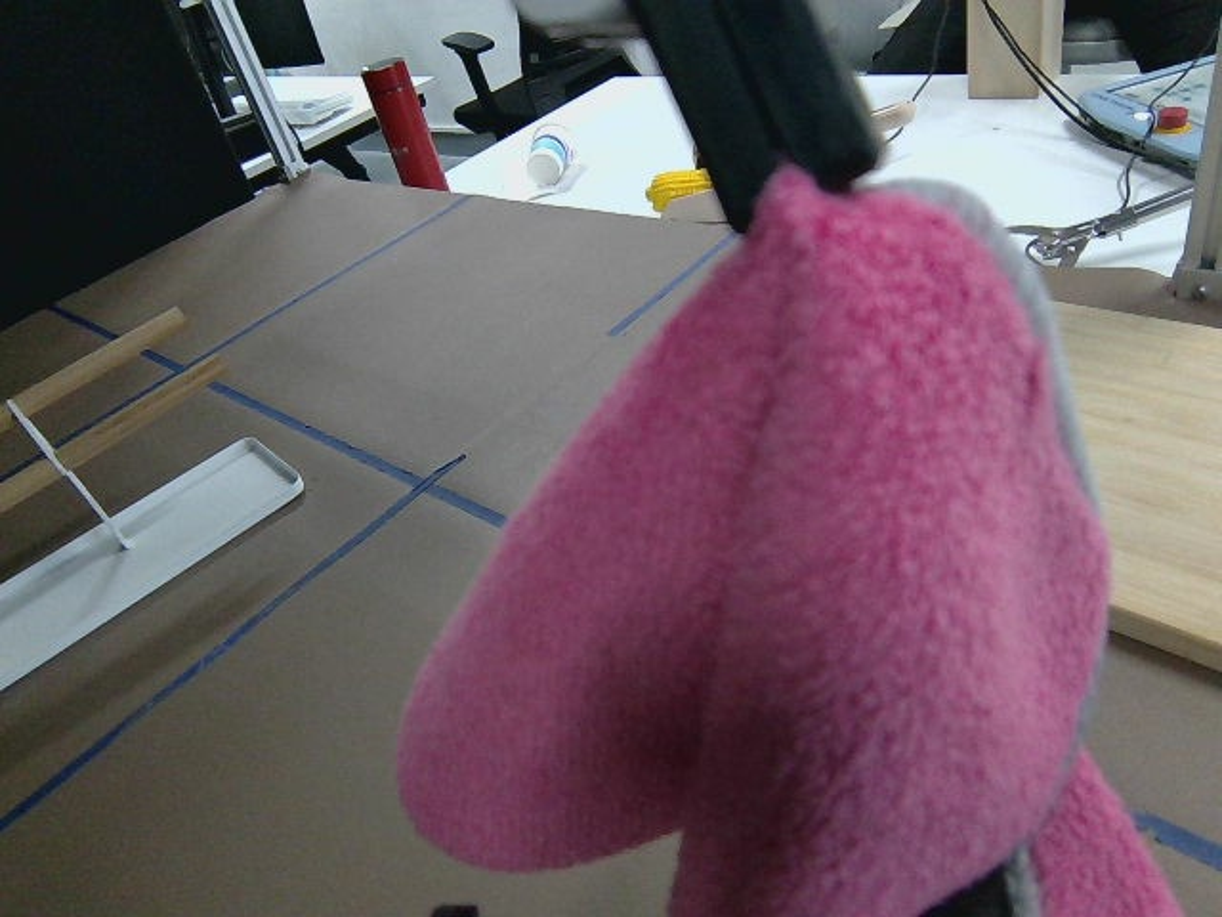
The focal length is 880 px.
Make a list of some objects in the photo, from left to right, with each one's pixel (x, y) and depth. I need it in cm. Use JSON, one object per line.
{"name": "white tray", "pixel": [88, 581], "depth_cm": 62.9}
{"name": "white plastic bottle", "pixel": [552, 151], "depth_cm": 132.5}
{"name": "yellow cable bundle", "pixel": [665, 188], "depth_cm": 111.1}
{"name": "wooden board", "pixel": [993, 73], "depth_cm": 118.8}
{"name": "metal clamp", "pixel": [1062, 247], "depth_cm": 83.5}
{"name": "wooden board", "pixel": [1148, 388], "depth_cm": 50.6}
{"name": "emergency stop button", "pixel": [1171, 119], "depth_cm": 95.8}

